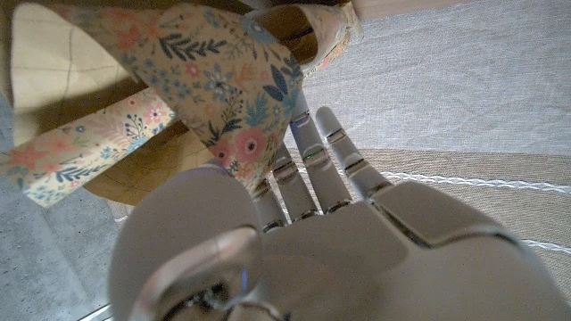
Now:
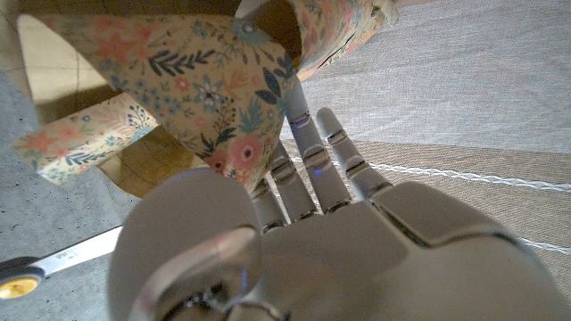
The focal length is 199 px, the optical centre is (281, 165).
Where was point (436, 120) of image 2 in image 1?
[386, 126]
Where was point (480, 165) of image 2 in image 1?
[425, 166]
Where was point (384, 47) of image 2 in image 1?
[333, 62]
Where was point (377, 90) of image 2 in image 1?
[331, 102]
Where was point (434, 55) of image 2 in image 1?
[376, 69]
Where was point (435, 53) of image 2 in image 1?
[378, 67]
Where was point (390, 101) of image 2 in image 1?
[343, 111]
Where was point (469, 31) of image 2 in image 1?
[403, 48]
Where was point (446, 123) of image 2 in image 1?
[393, 130]
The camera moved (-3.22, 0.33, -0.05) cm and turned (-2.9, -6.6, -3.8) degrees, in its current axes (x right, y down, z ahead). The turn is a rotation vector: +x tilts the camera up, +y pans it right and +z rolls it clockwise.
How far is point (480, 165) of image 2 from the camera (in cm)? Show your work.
Match in image 1: (425, 166)
Lens distortion: small
Without the rotation = (425, 166) rotated by (2.9, 6.6, 3.8) degrees = (463, 167)
Parallax in x = 463 - 480 = -17 px
Pixels from centre = 463 - 281 = 182 px
Depth = (focal length * move right - pixels from centre * move ahead) / parallax = (199 * (-3.22) - 182 * (-0.05)) / (-17) = (-640.78 - (-9.1)) / (-17) = -631.68 / (-17) = 37.2 cm
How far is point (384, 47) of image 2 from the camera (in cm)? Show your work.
Match in image 1: (333, 62)
Lens distortion: small, but non-square pixels can throw off triangulation
Estimated depth ~ 38.2 cm
